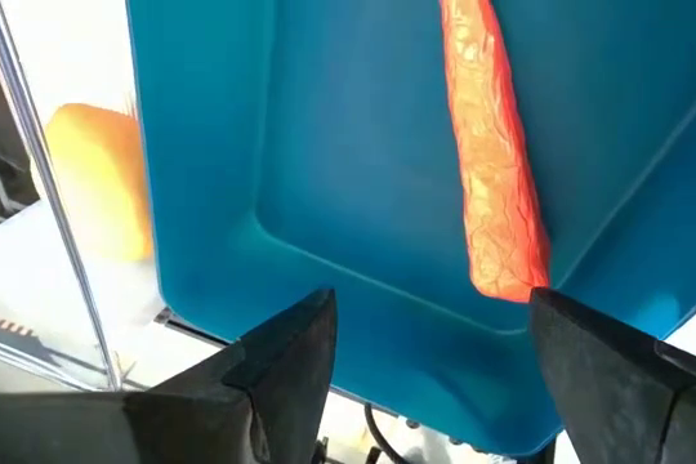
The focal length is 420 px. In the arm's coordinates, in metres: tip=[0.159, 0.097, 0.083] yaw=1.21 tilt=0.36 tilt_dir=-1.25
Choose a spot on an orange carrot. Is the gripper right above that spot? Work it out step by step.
Orange carrot: at (495, 181)
Where the gripper would land: (468, 196)
Offset right in the picture ≈ 0.009 m
Offset up in the picture ≈ 0.007 m
Picture right, in the arm's axes = (cos(yaw), sin(yaw)) = (cos(1.21), sin(1.21)) = (0.353, 0.936)
Picture up, in the arm's axes = (-sin(yaw), cos(yaw)) = (-0.936, 0.353)
Move = offset right × picture right + offset up × picture up = 0.009 × (0.353, 0.936) + 0.007 × (-0.936, 0.353) = (-0.003, 0.011) m
Goal = tip + move = (0.159, 0.097) + (-0.003, 0.011) = (0.156, 0.108) m
Distance to move = √((-0.003)² + 0.011²) = 0.011 m
Lined up (within 0.02 m)? 0.011 < 0.02, so yes
